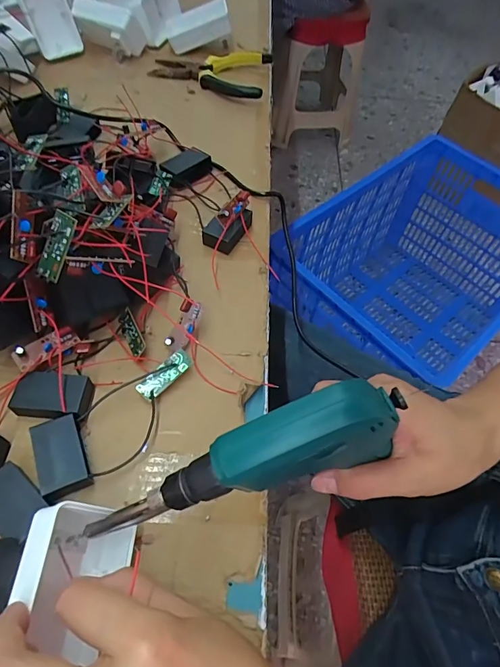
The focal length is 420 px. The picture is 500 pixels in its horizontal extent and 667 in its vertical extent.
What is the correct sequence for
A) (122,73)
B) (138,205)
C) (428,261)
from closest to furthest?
1. (138,205)
2. (122,73)
3. (428,261)

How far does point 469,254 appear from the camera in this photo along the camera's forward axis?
1.267 m

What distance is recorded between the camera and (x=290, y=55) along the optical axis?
55.71 inches

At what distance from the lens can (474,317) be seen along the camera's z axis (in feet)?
4.252

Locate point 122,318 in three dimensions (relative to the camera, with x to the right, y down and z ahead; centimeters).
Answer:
(-10.5, -1.2, 34.1)

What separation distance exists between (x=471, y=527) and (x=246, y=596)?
218 mm

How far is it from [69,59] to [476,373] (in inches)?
47.70

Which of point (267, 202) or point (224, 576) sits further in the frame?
point (267, 202)

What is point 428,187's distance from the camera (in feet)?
4.009

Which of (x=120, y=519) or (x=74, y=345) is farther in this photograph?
(x=74, y=345)

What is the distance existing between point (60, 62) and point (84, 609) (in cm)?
63.9

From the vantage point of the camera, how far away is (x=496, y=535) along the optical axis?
1.102ft

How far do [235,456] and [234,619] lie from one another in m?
0.115

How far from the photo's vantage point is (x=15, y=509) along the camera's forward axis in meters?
0.252

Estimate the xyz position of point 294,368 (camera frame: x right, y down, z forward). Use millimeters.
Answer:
(53, 41, 492)

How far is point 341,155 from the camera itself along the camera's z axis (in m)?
1.693

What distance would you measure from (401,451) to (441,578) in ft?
0.560

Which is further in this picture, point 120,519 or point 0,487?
point 0,487

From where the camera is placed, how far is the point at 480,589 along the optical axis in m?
0.323

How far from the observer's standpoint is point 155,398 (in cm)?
30.6

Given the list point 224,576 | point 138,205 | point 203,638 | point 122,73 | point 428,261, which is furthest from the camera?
point 428,261

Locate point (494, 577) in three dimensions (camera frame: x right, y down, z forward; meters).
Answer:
(0.189, 0.188, 0.320)

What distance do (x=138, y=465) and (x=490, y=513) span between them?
0.290 m
